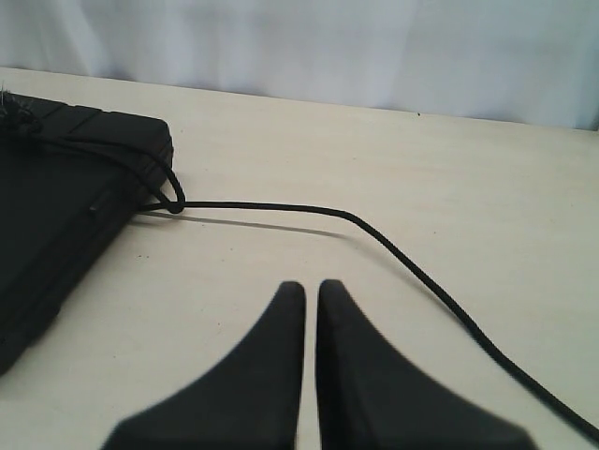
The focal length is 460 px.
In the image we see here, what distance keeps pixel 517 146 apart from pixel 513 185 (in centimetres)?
11.3

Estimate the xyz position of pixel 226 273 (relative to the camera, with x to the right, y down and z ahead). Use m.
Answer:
(-0.061, 0.057, 0.391)

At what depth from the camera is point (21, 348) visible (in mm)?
300

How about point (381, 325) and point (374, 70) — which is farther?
point (374, 70)

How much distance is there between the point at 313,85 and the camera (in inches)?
27.30

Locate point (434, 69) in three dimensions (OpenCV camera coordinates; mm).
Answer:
(195, -196, 666)

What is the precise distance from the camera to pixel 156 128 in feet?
1.47

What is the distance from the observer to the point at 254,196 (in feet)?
1.59

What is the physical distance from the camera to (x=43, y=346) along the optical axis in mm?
319

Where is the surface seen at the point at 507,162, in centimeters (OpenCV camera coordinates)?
(26.9, -5.6, 59.8)

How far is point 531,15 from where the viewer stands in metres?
0.61

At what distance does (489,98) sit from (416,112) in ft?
0.34

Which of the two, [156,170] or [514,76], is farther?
[514,76]

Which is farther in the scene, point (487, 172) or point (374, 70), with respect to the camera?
point (374, 70)

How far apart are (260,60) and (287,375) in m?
0.66

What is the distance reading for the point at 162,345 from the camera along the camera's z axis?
0.33 meters

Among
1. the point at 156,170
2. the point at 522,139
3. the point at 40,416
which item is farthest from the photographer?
the point at 522,139

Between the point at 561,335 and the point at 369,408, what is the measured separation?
14.65 inches

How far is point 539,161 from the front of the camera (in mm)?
608

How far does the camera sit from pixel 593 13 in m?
0.61

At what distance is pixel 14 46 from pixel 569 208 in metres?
0.79

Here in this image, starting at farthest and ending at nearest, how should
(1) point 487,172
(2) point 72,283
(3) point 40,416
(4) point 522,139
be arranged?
(4) point 522,139 > (1) point 487,172 > (2) point 72,283 > (3) point 40,416

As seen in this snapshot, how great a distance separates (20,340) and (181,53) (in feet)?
1.63
